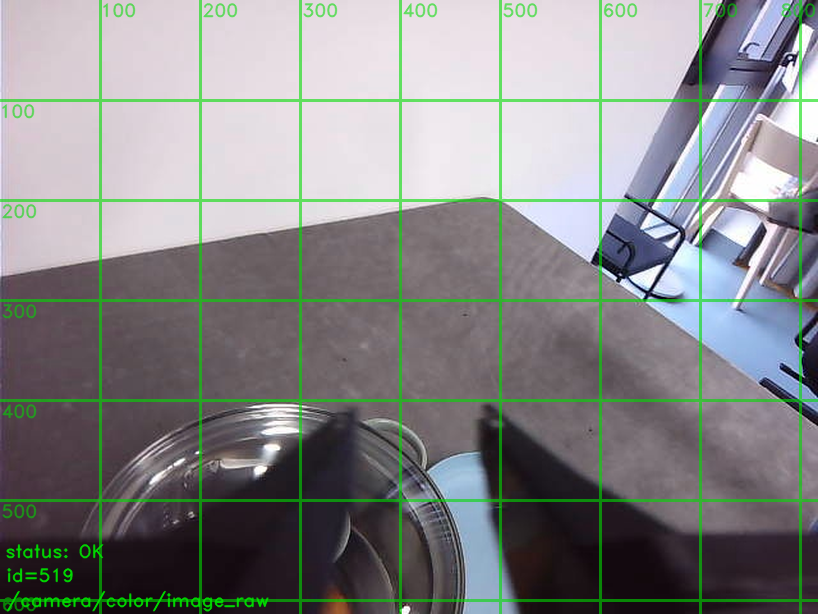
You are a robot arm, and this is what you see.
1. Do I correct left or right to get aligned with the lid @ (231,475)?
Left.
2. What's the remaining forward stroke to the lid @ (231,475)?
0.244 metres.
